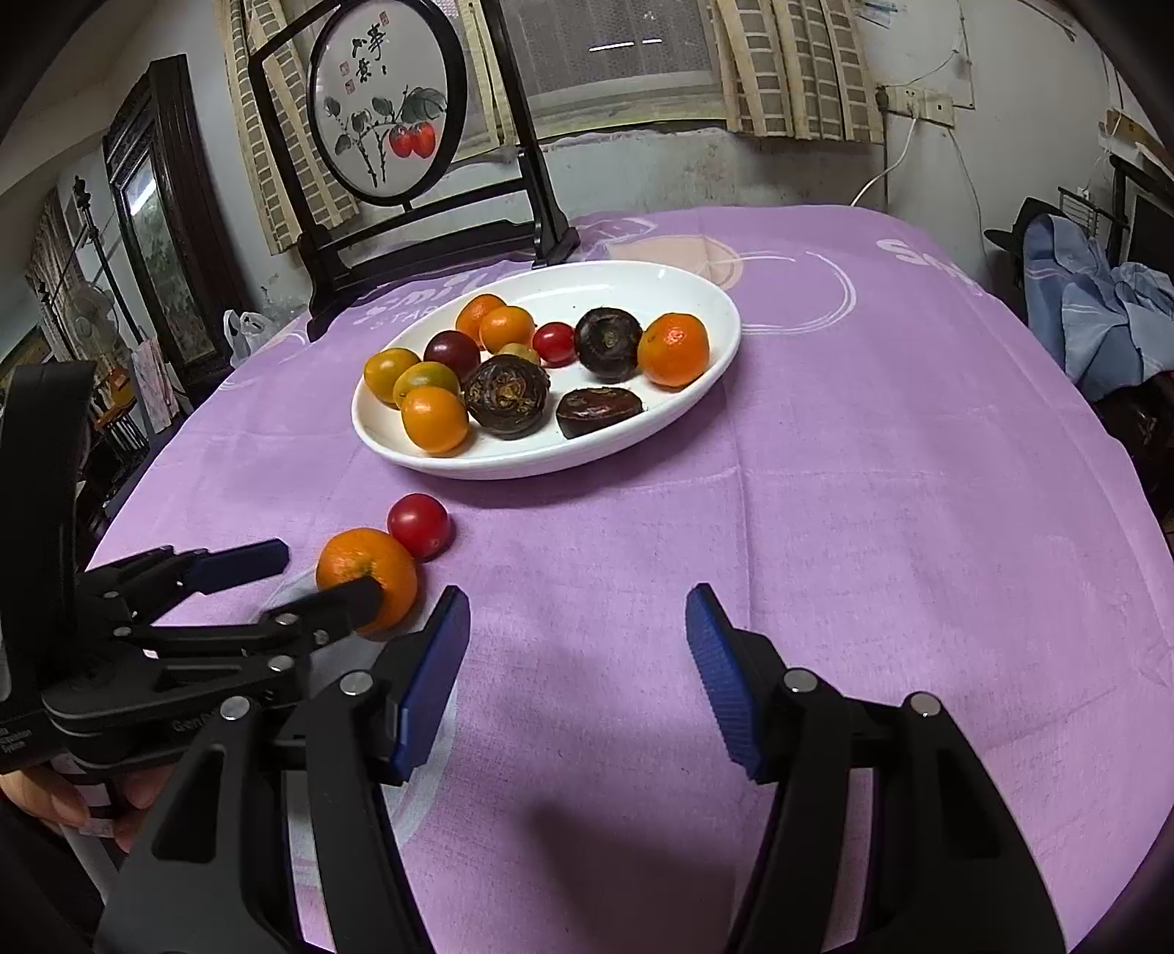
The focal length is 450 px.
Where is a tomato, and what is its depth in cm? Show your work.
Pixel: (417, 521)
Edges: (398, 501), (445, 548)
Size in the image = √((445 − 398)² + (548 − 501)²) = 66 px
Physical size ≈ 3.1 cm
Distance from the camera = focal length × physical size / size in the image = 450 × 3.1 / 66 = 21.1 cm
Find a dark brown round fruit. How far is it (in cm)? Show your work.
Pixel: (605, 332)
Edges: (574, 338), (637, 349)
Size in the image = √((637 − 574)² + (349 − 338)²) = 64 px
Physical size ≈ 3.6 cm
Distance from the camera = focal length × physical size / size in the image = 450 × 3.6 / 64 = 25.3 cm
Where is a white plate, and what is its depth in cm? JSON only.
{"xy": [646, 289], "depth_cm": 32.5}
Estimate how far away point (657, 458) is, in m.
0.220
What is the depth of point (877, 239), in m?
0.344
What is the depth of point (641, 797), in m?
0.114
